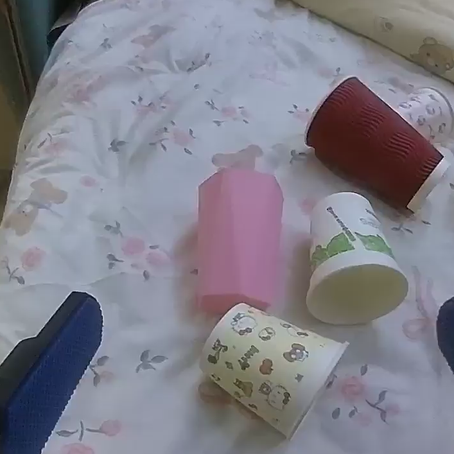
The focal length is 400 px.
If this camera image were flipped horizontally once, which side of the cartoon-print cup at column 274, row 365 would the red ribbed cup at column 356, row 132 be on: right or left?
Left
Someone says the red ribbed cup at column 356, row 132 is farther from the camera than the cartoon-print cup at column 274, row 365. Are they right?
Yes
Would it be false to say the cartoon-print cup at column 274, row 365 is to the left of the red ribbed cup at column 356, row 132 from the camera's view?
No
